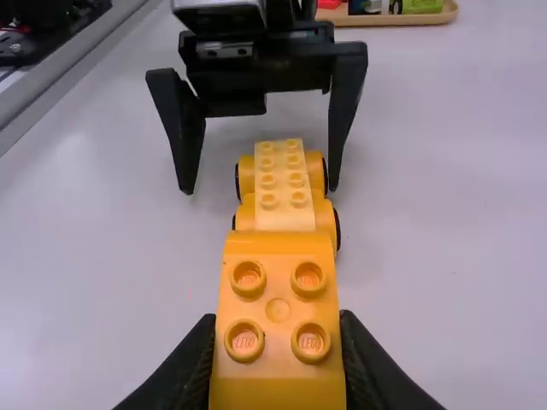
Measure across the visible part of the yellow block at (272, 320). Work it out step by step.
Physical size ≈ 3.1 cm
Endpoints: (216, 320), (338, 320)
Apparent size = 338 - 216 = 122 px
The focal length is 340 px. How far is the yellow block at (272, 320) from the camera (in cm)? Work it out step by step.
Depth = focal length · physical size / apparent size = 340 · 3.1 / 122 = 8.6 cm
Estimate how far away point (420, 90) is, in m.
0.33
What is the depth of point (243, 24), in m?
0.19
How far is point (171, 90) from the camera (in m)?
0.21
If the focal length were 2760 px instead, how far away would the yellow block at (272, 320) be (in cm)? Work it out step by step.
Depth = focal length · physical size / apparent size = 2760 · 3.1 / 122 = 70.1 cm
